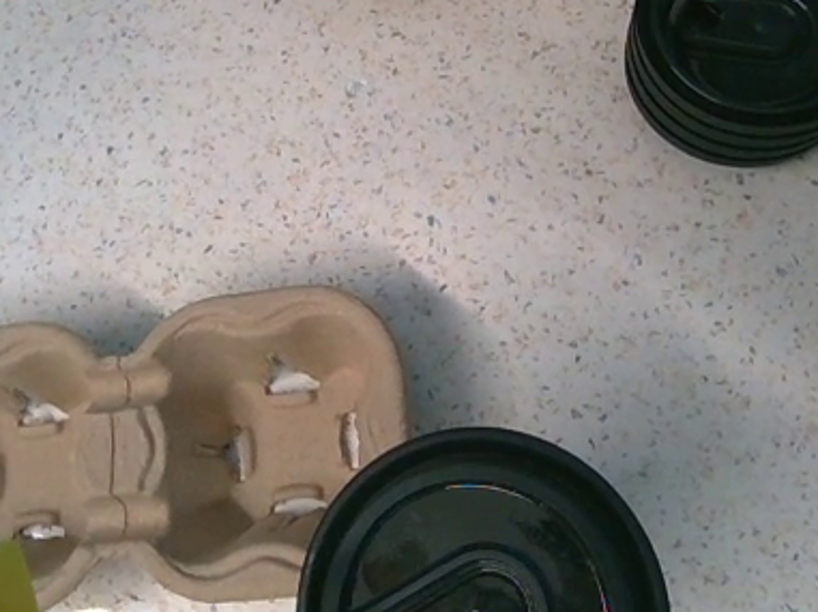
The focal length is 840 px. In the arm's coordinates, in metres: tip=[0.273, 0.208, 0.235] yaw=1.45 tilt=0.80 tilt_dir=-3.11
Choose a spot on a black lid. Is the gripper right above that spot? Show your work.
Black lid: pixel (486, 608)
Where the gripper would land: (496, 569)
Error right in the picture ≈ -0.003 m
Error up in the picture ≈ -0.009 m
Picture right, in the arm's axes = (cos(yaw), sin(yaw)) = (cos(1.45), sin(1.45)) = (0.121, 0.993)
Picture up, in the arm's axes = (-sin(yaw), cos(yaw)) = (-0.993, 0.121)
Move = error right * picture right + error up * picture up = -0.003 * (0.121, 0.993) + (-0.009) * (-0.993, 0.121) = (0.009, -0.004) m
New position = tip + move = (0.273, 0.208) + (0.009, -0.004) = (0.282, 0.204) m
Length of the move = sqrt(0.009^2 + (-0.004)^2) = 0.010 m
Lined up (within 0.02 m)? 0.010 < 0.02, so yes
